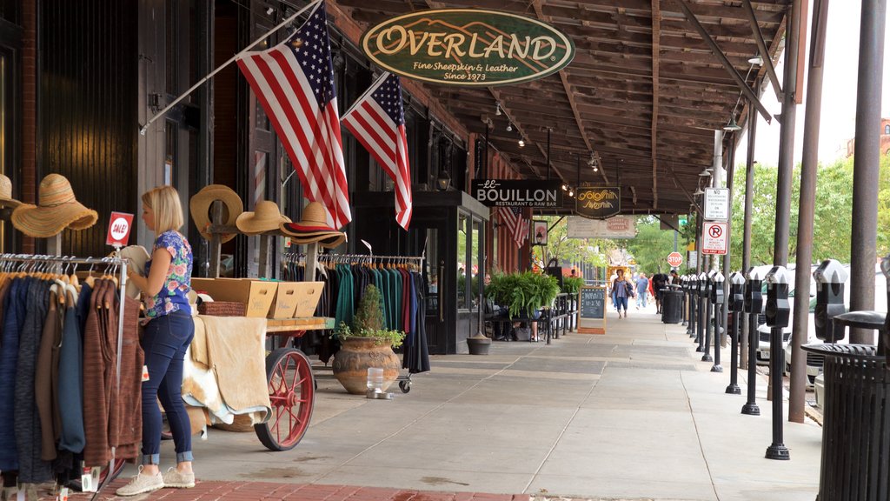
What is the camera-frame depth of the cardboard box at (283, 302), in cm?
774.2
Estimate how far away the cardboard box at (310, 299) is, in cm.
807.8
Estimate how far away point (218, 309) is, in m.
7.023
